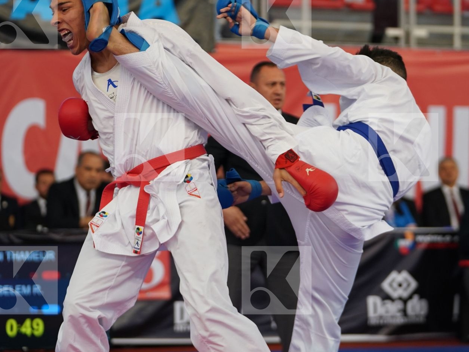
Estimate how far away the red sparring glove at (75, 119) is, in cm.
695.0
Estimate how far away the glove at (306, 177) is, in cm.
680.0
